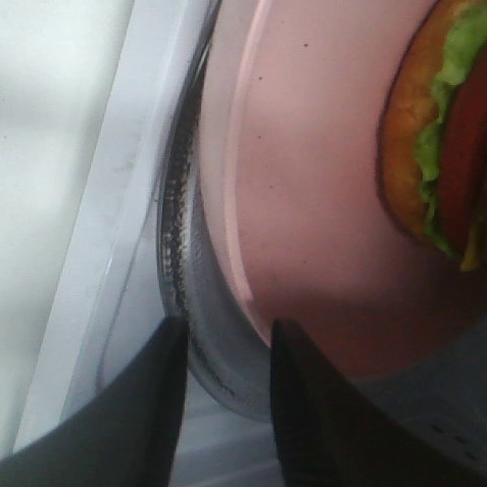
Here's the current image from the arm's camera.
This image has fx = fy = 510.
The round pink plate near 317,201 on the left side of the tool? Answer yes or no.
no

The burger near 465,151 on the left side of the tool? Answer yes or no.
no

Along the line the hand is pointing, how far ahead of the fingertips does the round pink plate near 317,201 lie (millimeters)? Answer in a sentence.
Only counting the approach direction, the round pink plate near 317,201 is forward of the fingertip plane by 65 millimeters.

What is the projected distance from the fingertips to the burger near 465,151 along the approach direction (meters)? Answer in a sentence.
Moving straight along its axis, the tool tip reaches the level of the burger near 465,151 after 0.045 meters.

